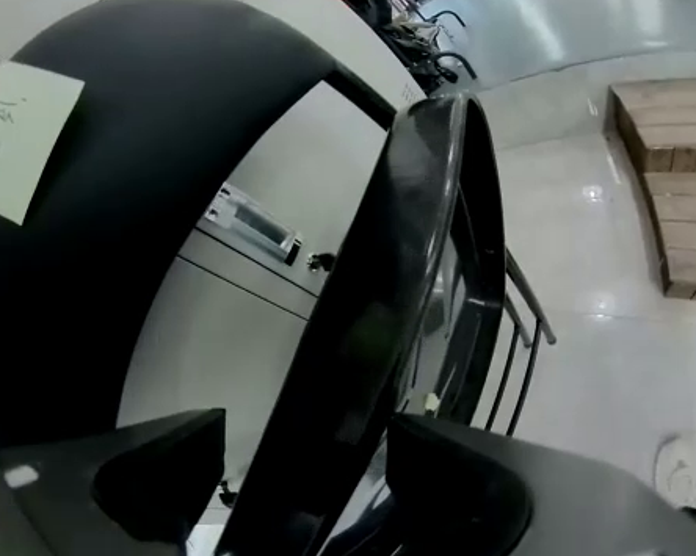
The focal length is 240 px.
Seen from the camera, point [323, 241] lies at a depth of 0.280 metres.
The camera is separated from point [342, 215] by 0.303 metres.
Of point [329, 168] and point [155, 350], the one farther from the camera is point [329, 168].
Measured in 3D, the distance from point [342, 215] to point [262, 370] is 0.211 metres.
